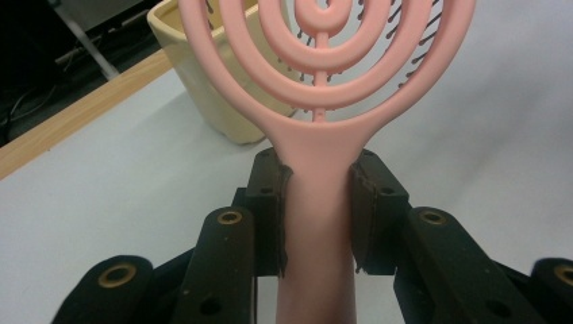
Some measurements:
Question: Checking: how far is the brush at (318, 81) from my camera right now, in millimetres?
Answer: 72 millimetres

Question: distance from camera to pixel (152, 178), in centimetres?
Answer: 27.0 centimetres

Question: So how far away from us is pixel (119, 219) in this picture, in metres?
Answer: 0.250 metres

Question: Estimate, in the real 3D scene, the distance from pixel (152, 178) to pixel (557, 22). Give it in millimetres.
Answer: 426 millimetres

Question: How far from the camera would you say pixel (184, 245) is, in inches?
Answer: 8.9 inches

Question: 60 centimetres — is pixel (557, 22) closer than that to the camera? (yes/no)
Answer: Yes

